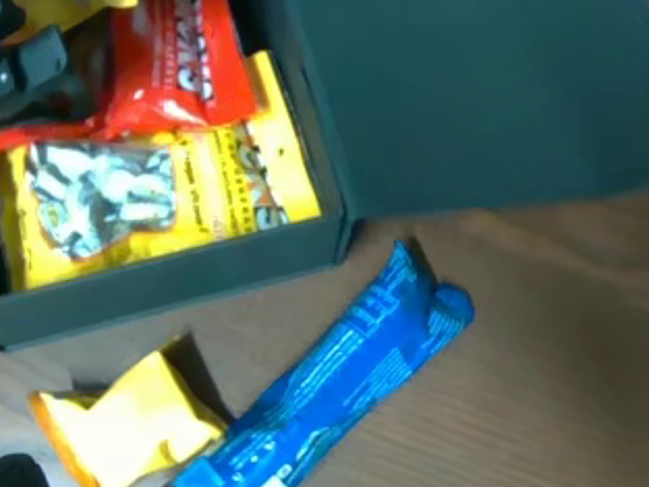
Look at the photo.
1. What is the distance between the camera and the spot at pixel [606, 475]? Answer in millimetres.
About 339 millimetres from the camera.
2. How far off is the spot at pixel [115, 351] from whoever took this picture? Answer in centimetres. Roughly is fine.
Somewhere near 35 centimetres.
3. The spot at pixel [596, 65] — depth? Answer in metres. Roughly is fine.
0.40 metres or so.
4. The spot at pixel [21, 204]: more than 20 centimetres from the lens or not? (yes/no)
Yes
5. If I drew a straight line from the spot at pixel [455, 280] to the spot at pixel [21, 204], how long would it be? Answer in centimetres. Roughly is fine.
Approximately 22 centimetres.
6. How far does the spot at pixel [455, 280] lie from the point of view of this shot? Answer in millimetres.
That's 365 millimetres.
